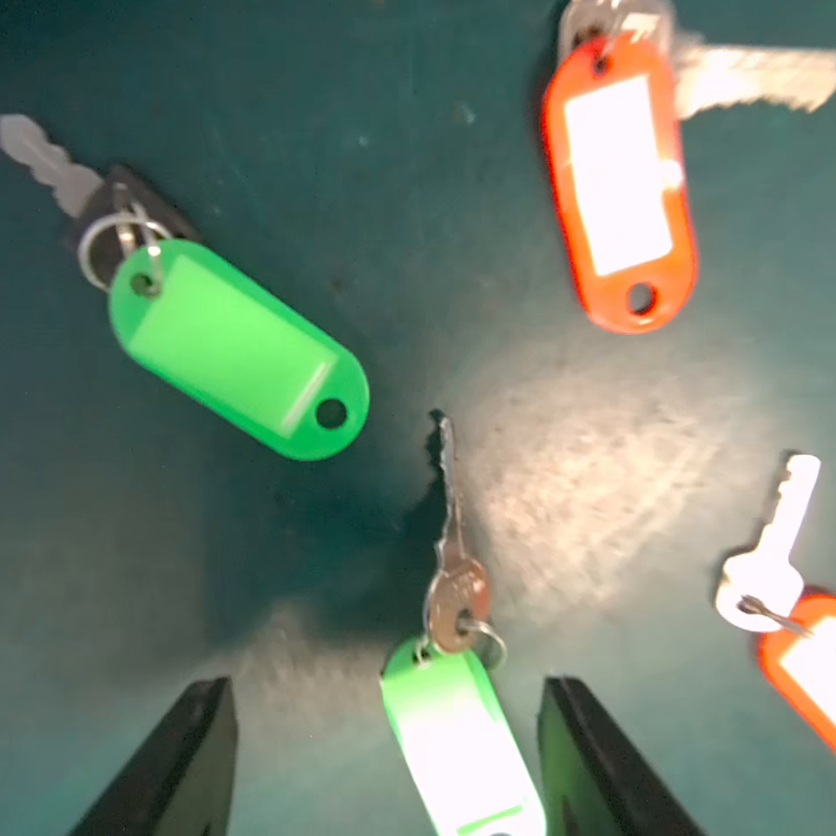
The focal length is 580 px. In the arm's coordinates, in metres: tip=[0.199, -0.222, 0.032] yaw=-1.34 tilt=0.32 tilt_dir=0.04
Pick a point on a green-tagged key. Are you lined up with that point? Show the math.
Green-tagged key: pixel (457, 741)
Spot straight below the gripper: (383, 589)
Gap right in the picture ≈ 0.014 m
Gap up in the picture ≈ -0.027 m
Picture right, in the arm's axes = (cos(yaw), sin(yaw)) = (cos(-1.34), sin(-1.34)) = (0.229, -0.973)
Picture up, in the arm's axes = (-sin(yaw), cos(yaw)) = (0.973, 0.229)
Move = gap right × picture right + gap up × picture up = 0.014 × (0.229, -0.973) + (-0.027) × (0.973, 0.229) = (-0.023, -0.020) m
Target = tip + move = (0.199, -0.222) + (-0.023, -0.020) = (0.176, -0.242) m
Distance to move = √((-0.023)² + (-0.020)²) = 0.030 m
Lined up (within 0.02 m)? 0.030 ≥ 0.02, so no
